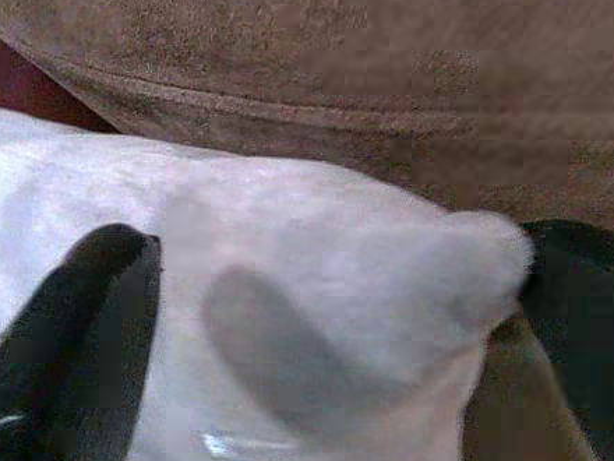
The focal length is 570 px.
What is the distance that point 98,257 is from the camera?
84 millimetres

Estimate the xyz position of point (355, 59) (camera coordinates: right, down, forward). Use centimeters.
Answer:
(1.2, -4.4, 14.3)

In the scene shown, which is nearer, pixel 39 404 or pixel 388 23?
pixel 39 404

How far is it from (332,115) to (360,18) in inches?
1.23

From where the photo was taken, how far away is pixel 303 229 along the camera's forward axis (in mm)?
111

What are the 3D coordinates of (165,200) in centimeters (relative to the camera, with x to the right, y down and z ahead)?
(-3.4, -0.7, 13.6)

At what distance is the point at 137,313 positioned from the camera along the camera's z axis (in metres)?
0.097

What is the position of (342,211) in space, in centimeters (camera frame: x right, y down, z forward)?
(0.7, -0.4, 10.9)

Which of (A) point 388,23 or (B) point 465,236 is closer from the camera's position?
(B) point 465,236

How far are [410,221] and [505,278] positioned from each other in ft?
0.059

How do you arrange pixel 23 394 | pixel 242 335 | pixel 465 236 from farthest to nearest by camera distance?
pixel 242 335, pixel 465 236, pixel 23 394

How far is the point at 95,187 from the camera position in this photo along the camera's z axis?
147 mm

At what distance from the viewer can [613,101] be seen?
0.125 meters

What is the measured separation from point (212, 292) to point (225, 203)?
0.021 metres

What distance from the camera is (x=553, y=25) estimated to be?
11.7 centimetres

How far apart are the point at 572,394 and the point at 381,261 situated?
3.5 centimetres

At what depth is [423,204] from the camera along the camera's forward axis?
0.108 m

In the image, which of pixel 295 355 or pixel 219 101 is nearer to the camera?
pixel 295 355

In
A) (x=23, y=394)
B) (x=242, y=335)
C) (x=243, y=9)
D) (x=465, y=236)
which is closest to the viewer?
(x=23, y=394)

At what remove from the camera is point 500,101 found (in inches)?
5.31

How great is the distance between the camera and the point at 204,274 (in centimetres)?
12.1

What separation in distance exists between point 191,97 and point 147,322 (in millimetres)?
95

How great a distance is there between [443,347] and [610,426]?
0.027 metres
